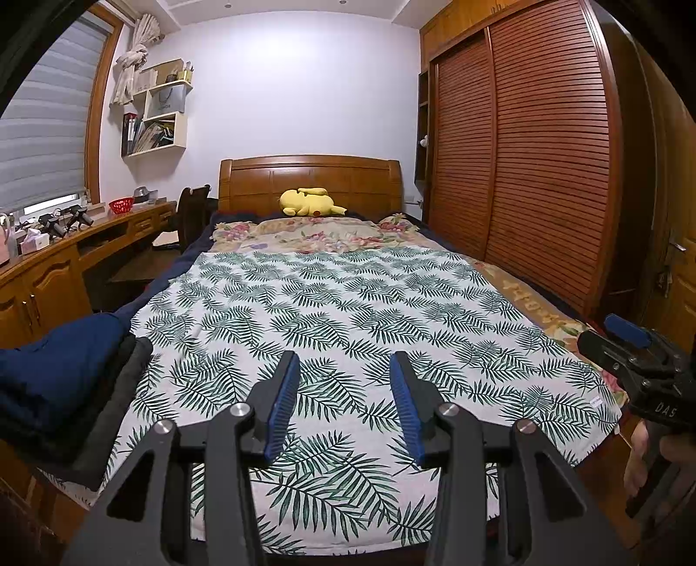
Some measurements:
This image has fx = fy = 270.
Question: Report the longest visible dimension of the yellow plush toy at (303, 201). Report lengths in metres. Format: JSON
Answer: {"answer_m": 0.381}

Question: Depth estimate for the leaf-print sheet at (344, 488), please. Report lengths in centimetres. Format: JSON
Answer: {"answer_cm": 26.8}

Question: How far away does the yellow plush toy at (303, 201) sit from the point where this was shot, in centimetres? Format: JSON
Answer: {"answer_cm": 176.7}

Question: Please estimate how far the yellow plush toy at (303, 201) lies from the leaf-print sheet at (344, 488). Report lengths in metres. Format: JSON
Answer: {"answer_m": 1.753}

